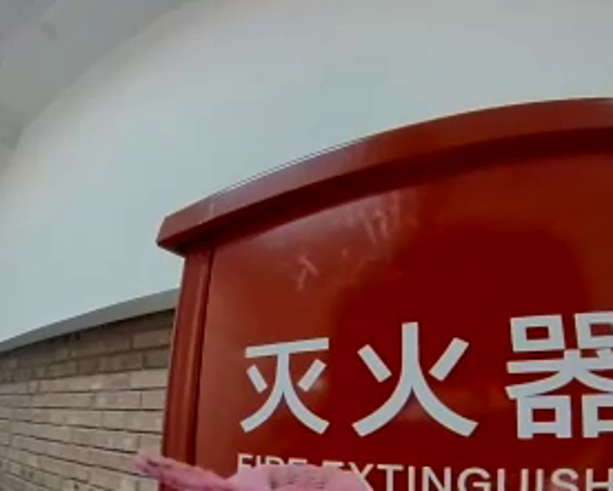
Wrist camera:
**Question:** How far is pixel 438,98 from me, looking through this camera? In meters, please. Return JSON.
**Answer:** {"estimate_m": 0.700}

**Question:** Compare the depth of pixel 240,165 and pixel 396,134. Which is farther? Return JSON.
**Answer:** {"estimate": "pixel 240,165"}

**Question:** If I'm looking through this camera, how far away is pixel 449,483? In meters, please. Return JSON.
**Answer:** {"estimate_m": 0.089}

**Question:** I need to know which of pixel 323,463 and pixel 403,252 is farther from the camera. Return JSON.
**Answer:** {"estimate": "pixel 403,252"}

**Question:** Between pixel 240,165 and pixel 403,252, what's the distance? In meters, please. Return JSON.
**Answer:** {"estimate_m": 0.732}

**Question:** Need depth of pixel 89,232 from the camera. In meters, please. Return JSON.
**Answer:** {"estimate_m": 1.016}

